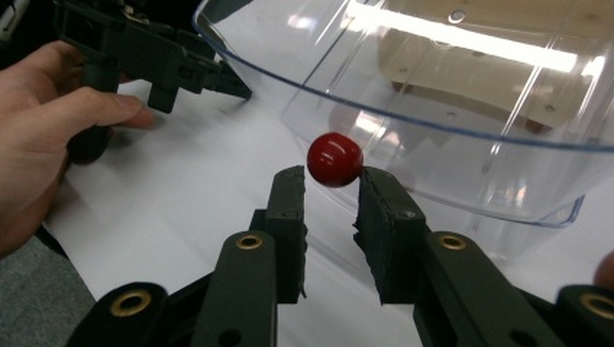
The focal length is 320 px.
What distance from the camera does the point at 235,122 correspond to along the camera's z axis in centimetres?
25.3

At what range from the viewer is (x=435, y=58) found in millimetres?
231

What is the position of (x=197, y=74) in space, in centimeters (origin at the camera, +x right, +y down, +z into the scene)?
(-7.1, -6.4, 20.4)

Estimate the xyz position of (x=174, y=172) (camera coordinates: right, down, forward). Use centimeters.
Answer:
(-9.6, 0.0, 22.8)

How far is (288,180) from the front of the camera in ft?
0.313

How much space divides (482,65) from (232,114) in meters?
0.190

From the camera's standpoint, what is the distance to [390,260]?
76 mm

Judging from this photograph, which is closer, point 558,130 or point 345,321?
point 345,321

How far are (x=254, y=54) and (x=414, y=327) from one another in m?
0.279

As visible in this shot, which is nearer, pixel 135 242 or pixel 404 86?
pixel 135 242

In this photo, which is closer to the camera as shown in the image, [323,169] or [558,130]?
[323,169]

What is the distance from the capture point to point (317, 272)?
0.541 ft

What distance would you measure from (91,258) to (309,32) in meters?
0.277

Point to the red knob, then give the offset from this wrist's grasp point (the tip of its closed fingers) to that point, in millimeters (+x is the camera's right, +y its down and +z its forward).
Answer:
(333,158), offset (0, -11, -12)

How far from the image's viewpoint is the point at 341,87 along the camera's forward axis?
260 mm

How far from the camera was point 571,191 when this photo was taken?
0.170 meters

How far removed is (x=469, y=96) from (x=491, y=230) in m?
0.090

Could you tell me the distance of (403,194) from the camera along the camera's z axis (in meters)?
0.086
